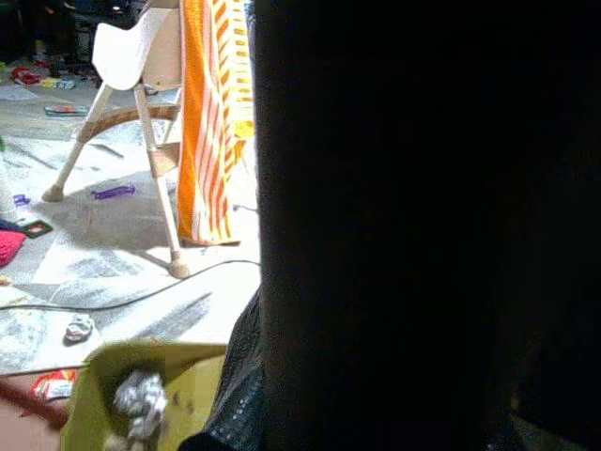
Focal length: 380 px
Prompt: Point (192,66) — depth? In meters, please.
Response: It's about 1.111 meters away.

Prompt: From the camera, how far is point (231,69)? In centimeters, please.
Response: Roughly 121.9 centimeters.

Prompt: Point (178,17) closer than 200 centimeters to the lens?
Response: yes

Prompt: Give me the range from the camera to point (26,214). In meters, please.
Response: Approximately 1.380 meters.

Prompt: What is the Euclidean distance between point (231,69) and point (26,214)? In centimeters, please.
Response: The distance is about 91.5 centimeters.

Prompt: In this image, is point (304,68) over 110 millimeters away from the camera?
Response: no

